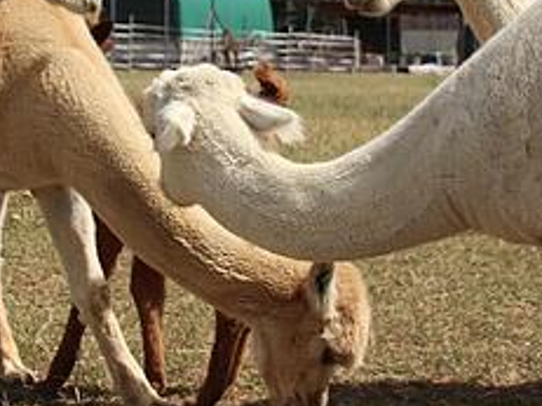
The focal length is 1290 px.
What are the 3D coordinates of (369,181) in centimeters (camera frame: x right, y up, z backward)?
(33, 7, -443)

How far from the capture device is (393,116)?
2326 cm

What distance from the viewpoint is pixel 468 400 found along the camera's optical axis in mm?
7001

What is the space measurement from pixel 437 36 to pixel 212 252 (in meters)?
54.9

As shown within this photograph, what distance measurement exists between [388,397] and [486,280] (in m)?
3.30

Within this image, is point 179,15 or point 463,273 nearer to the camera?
point 463,273

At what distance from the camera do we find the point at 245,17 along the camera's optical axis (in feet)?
154

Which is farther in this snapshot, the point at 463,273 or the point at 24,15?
the point at 463,273

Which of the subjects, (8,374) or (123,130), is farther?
(8,374)

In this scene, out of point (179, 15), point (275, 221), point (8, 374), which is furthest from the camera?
point (179, 15)

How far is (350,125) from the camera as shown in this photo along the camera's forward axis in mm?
20699

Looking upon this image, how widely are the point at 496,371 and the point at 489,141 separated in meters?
3.71

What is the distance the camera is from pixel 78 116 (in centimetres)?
563

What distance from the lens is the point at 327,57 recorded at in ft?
170

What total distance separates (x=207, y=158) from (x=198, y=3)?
39.2 metres

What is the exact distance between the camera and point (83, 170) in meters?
5.63

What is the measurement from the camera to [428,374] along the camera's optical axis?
7519 mm

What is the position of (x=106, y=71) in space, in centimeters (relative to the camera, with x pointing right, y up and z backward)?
(-78, 62, -611)

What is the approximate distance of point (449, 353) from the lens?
798cm

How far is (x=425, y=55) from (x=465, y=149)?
5351cm

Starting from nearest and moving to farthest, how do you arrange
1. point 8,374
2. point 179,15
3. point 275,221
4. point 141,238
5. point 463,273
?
point 275,221
point 141,238
point 8,374
point 463,273
point 179,15

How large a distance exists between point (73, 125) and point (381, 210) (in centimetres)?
178

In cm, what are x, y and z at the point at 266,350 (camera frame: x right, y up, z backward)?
(-2, -65, -572)
